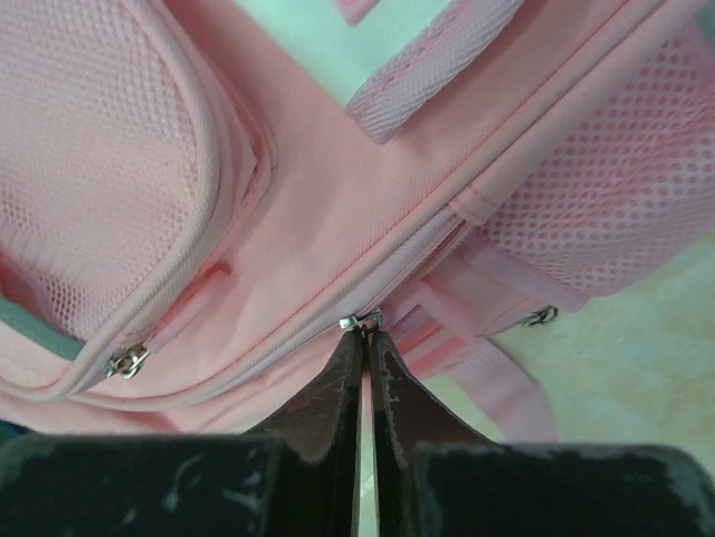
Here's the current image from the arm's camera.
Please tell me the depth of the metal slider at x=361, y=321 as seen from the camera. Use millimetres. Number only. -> 145
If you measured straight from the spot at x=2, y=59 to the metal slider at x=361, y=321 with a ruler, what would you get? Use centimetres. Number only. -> 12.0
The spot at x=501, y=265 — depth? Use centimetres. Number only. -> 14.9
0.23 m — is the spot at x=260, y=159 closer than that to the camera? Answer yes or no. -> Yes
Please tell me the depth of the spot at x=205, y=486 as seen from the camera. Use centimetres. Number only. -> 3.2
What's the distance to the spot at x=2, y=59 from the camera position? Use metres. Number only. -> 0.133
